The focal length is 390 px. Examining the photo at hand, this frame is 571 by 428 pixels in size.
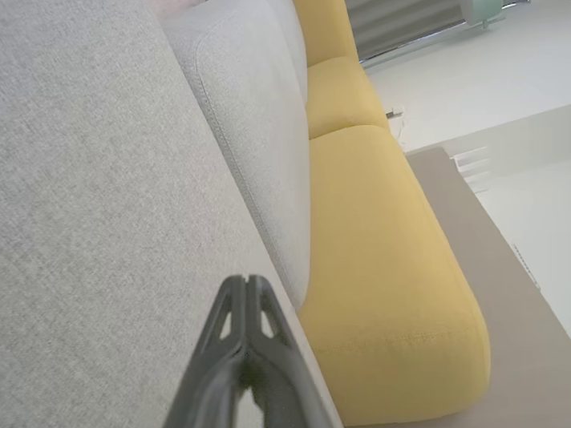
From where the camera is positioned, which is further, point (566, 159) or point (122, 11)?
point (566, 159)

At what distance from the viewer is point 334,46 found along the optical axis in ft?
8.885

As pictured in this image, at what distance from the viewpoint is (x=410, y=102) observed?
2504mm

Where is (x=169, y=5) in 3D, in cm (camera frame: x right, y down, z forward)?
(-44.1, -79.2, 151.9)

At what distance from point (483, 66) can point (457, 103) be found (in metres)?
0.508

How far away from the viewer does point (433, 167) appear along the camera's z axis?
6.014 ft

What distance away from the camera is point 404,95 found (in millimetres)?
2619

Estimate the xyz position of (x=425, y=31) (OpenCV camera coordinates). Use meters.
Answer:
(1.159, -1.520, 3.550)

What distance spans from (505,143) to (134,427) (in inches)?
84.14

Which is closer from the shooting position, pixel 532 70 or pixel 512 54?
pixel 532 70

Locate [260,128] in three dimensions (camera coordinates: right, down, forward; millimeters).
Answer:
(-45, -146, 691)

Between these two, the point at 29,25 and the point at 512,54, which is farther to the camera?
the point at 512,54

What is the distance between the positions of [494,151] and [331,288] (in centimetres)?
146.6

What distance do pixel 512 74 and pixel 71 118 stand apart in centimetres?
264.1

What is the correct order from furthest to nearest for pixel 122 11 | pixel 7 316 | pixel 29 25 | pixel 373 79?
pixel 373 79 > pixel 122 11 > pixel 29 25 > pixel 7 316

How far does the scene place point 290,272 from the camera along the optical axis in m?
0.749

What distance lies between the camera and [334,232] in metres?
1.077

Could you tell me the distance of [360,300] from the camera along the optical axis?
84.4cm

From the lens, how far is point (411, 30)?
3.549 meters

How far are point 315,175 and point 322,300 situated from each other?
62.1 cm

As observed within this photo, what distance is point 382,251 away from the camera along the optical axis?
0.959 metres

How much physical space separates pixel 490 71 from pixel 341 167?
5.308ft

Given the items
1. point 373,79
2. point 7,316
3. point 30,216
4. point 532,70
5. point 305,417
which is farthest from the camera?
point 373,79
